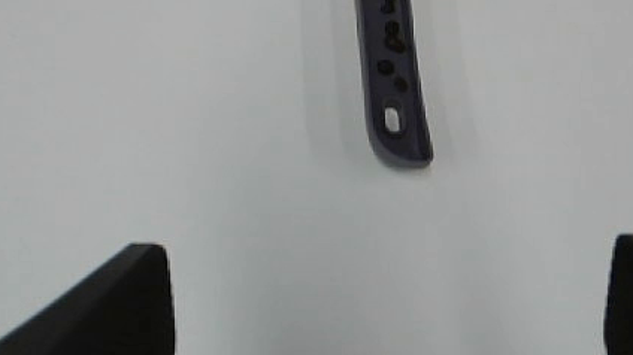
fingertips to the handle channel at [393, 39] ... 273 mm
